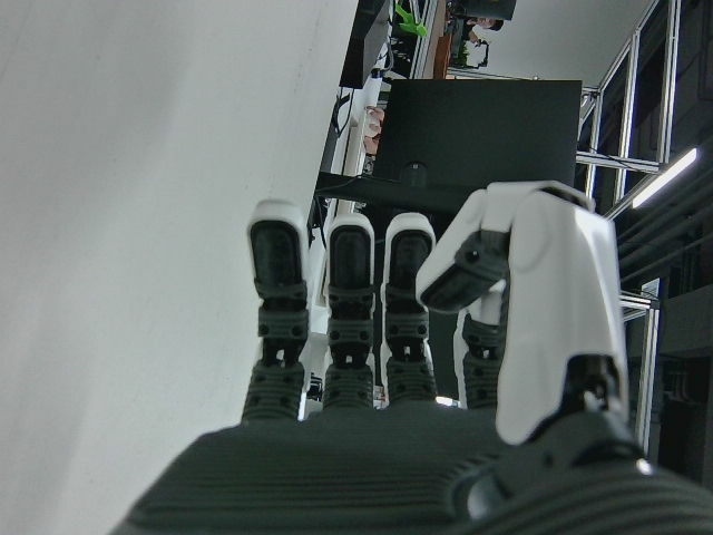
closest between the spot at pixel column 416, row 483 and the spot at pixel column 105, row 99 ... The spot at pixel column 416, row 483
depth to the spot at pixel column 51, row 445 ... 231 mm
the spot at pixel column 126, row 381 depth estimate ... 281 mm
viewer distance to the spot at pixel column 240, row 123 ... 368 mm
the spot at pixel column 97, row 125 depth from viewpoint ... 225 mm
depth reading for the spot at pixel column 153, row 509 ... 77 mm
